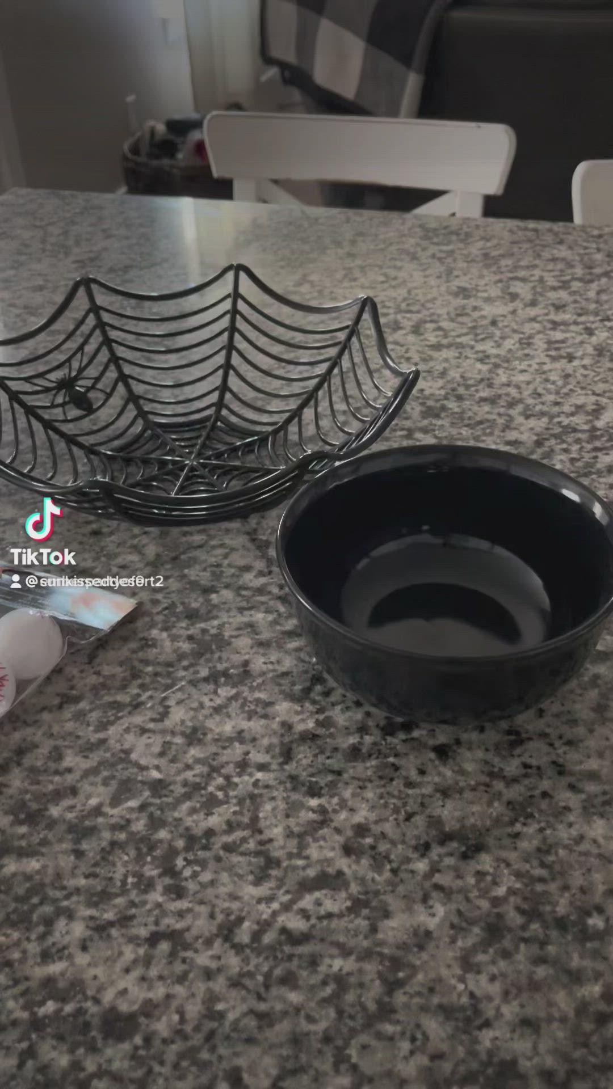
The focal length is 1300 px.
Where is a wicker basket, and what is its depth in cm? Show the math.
Position in the image: (170, 177)
Edge pixels: (124, 163), (231, 193)
Size in pixels = √((231 − 124)² + (193 − 163)²) = 111 px
Actual size ≈ 27.6 cm
Depth = focal length × actual size / size in pixels = 1300 × 27.6 / 111 = 323.2 cm
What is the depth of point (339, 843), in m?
0.942
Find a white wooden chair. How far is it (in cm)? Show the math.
Position in the image: (361, 155)
Edge pixels: (206, 146), (509, 163)
Size in pixels = √((509 − 206)² + (163 − 146)²) = 303 px
Actual size ≈ 40.8 cm
Depth = focal length × actual size / size in pixels = 1300 × 40.8 / 303 = 175.0 cm
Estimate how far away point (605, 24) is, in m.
2.531
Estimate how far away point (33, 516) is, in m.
1.154
